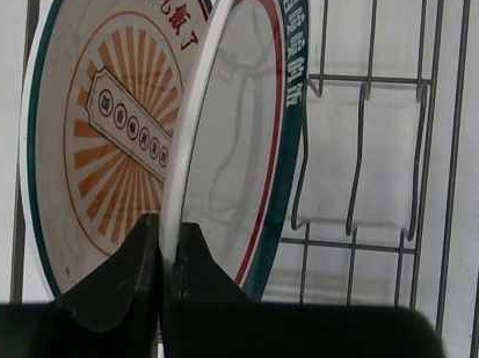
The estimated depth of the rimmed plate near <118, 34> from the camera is two hundred eleven millimetres.
